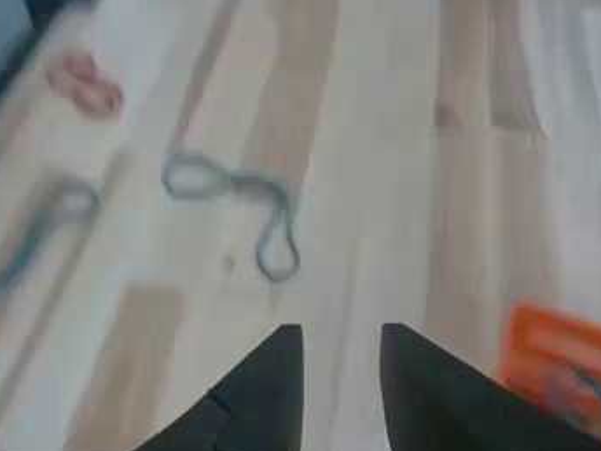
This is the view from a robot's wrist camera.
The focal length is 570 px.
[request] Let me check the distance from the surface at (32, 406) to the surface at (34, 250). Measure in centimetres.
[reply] 10.0 cm.
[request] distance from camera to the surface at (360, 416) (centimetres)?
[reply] 30.2 cm.
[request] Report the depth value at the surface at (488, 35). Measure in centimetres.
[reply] 50.9 cm.
